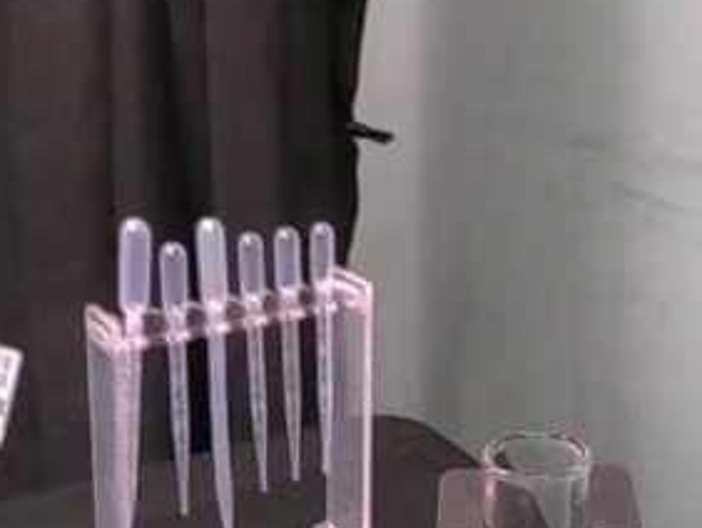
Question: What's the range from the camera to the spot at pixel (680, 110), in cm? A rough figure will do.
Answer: 90 centimeters

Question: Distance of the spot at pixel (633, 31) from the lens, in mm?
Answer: 939 millimeters

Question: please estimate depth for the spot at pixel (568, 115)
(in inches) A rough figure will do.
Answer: 41 inches

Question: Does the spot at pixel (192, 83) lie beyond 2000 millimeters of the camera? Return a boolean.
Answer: False

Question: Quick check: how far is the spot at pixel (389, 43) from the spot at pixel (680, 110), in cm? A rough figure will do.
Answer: 60 centimeters

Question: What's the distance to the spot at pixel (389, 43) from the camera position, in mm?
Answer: 1407 millimeters

